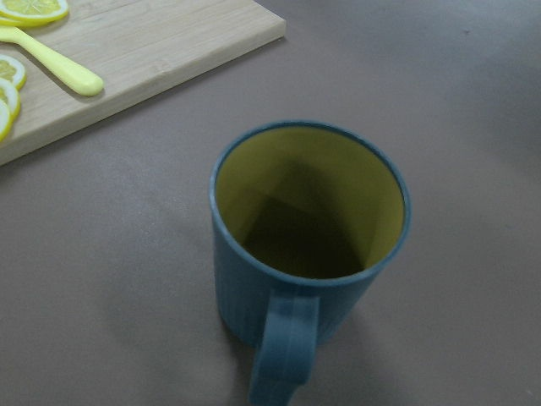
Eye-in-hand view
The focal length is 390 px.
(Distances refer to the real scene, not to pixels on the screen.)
* **spatial distance the point at (x=254, y=346) to the point at (x=488, y=342):** 13.7 centimeters
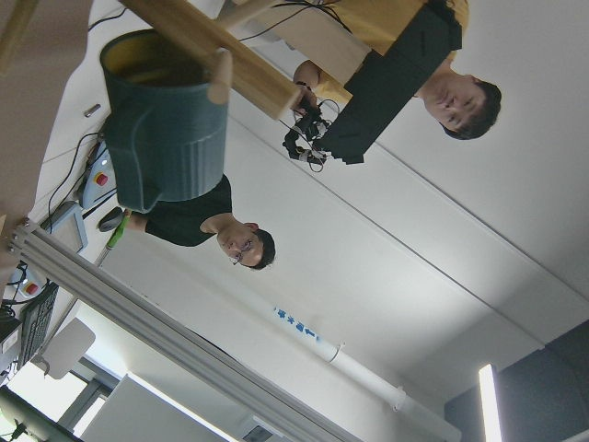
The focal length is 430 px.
* **spatial distance the point at (x=76, y=277) to the point at (x=482, y=172):** 220.1 centimeters
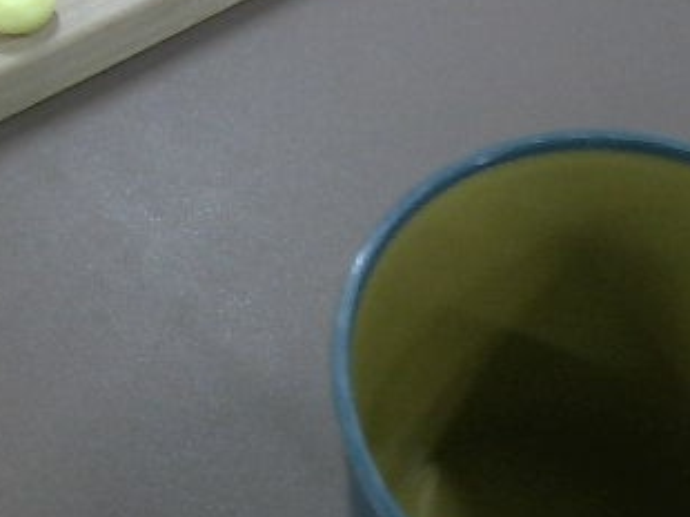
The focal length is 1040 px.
* **spatial distance the point at (x=148, y=61) to the point at (x=533, y=244):** 17.2 centimeters
